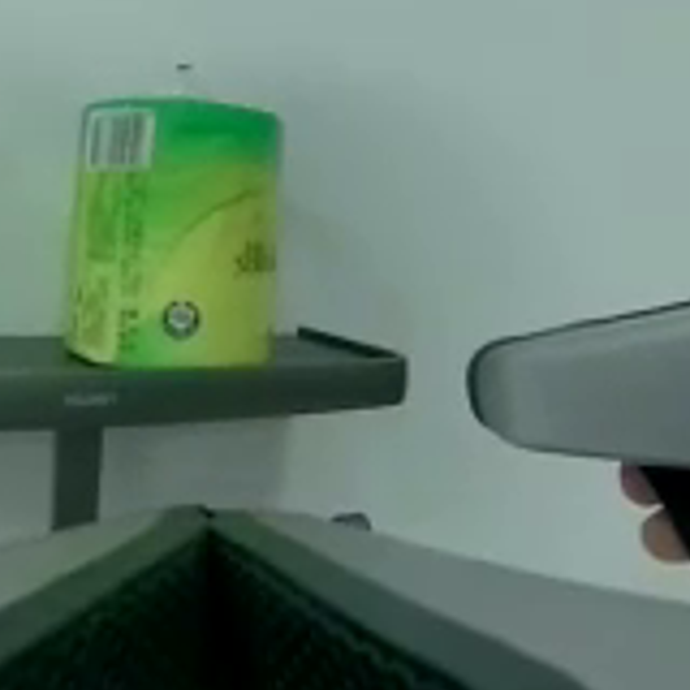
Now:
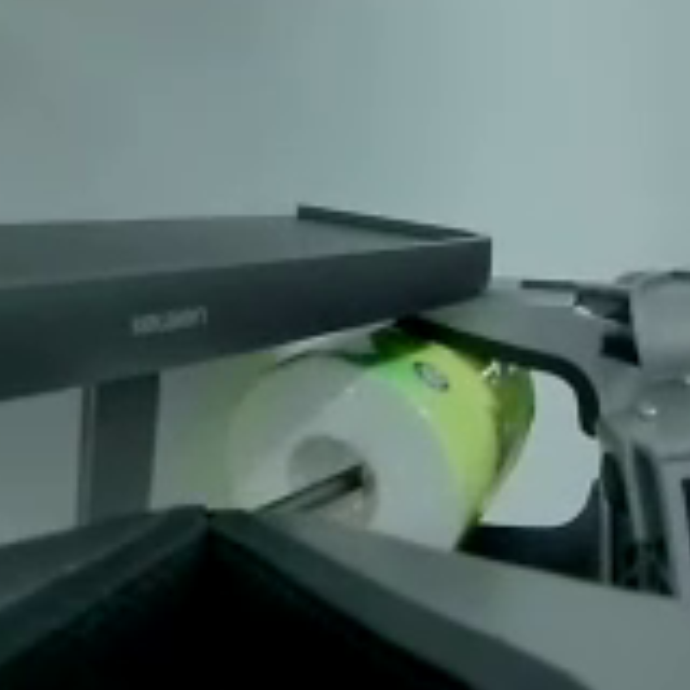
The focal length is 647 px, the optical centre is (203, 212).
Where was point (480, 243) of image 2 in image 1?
[398, 361]
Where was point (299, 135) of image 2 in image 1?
[303, 272]
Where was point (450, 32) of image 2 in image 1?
[468, 170]
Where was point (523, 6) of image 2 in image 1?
[562, 133]
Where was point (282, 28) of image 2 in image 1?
[284, 189]
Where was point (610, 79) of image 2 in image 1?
out of view
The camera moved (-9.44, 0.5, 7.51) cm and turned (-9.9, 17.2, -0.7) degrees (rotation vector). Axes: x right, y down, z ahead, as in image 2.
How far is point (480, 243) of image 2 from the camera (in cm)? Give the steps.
Match in image 1: (398, 361)
Lens distortion: too large to triangulate
Depth by eye ≈ 20.1 cm
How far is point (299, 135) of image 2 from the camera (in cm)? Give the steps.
Match in image 1: (303, 272)
Lens distortion: small
Without the rotation = (303, 272) rotated by (9.9, -17.2, 0.7) degrees = (107, 159)
Disparity in x = 107 - 299 = -192 px
Pixels from centre = 107 - 203 = -96 px
Depth = (focal length · move right - pixels from centre · move ahead) / disparity = (647 · (-9.44) - (-96) · 7.51) / (-192) = (-6107.68 - (-720.96)) / (-192) = -5386.72 / (-192) = 28.1 cm
